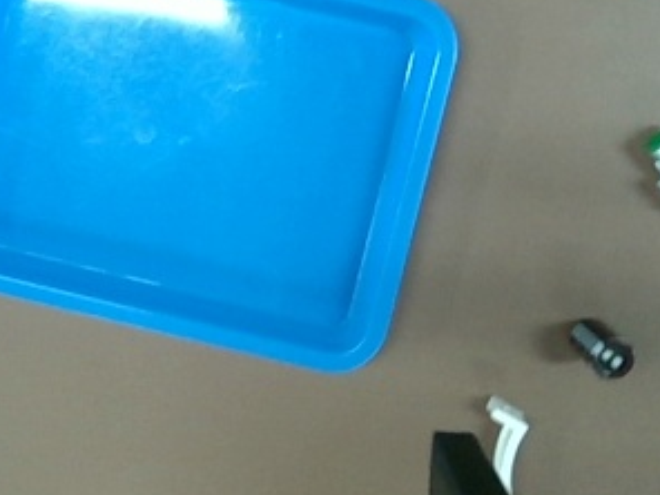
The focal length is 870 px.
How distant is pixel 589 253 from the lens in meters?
0.639

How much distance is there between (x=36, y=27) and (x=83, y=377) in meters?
0.261

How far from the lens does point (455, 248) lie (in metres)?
0.634

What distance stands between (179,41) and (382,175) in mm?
171

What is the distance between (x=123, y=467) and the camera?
2.169ft

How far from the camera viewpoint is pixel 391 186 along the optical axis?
0.605 meters

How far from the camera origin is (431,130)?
58.6 cm

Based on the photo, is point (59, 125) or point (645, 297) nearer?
point (59, 125)

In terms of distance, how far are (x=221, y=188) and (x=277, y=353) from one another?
122 mm

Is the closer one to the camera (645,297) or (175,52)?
(175,52)

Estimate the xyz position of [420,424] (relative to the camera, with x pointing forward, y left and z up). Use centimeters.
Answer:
(66.3, -6.4, -12.9)

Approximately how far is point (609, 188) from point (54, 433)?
0.444 meters

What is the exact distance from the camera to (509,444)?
2.123ft

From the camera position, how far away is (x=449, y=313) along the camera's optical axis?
2.116 feet

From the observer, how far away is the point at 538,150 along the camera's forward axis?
2.037ft

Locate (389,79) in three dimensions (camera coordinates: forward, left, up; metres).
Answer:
(0.602, -0.040, 0.118)

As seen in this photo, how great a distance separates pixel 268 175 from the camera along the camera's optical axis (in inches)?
24.19

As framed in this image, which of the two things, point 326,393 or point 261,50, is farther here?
point 326,393

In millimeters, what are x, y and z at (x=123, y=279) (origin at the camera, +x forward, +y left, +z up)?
(624, 151, -24)

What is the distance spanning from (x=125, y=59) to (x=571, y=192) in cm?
32.8

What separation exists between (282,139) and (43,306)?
0.217 m
